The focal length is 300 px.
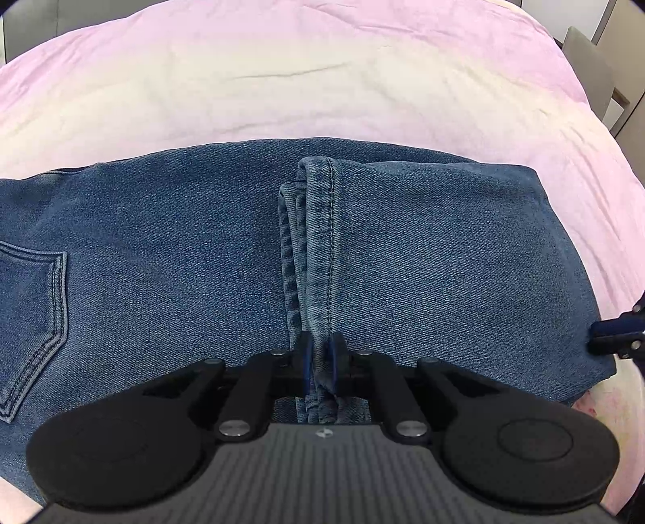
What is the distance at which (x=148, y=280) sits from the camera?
15.8 centimetres

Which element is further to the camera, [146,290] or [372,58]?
[372,58]

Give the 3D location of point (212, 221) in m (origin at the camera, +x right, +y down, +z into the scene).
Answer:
(-0.069, -0.029, 0.175)

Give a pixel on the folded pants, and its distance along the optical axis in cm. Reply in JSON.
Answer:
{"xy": [181, 258], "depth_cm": 16.5}

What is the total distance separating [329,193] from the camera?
16.3cm

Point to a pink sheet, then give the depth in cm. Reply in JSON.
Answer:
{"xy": [281, 76], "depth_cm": 26.8}

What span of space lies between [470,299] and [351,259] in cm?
7.8

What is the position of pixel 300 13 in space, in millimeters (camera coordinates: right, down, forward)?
(-42, -446, 380)

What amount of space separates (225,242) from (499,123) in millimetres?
357

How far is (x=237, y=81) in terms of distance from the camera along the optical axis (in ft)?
0.842

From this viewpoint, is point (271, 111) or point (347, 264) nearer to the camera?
point (347, 264)

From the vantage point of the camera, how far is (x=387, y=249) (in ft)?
0.554

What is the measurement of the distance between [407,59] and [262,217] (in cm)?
34.6

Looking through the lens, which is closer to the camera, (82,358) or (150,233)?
(82,358)

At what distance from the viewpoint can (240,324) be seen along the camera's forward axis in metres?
0.155

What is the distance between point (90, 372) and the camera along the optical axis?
0.419 ft

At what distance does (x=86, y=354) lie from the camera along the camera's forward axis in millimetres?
131

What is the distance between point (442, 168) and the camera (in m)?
0.193

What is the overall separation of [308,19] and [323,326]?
0.496 meters
